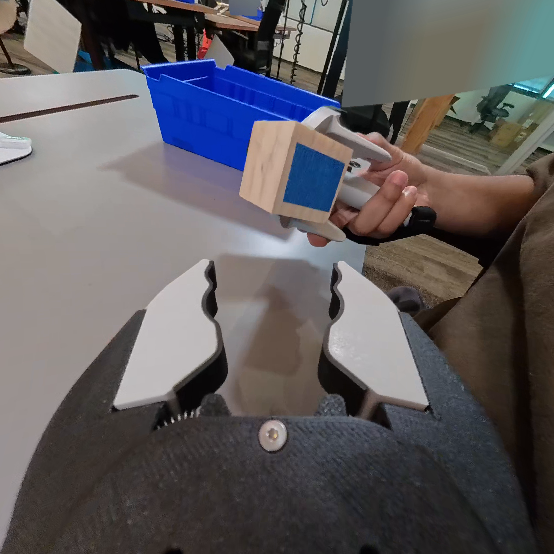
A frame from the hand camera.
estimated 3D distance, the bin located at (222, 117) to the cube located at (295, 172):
12.8 inches
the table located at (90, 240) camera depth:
9.7 inches
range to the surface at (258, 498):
1.6 inches
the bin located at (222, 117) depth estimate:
13.8 inches
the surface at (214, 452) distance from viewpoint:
1.9 inches
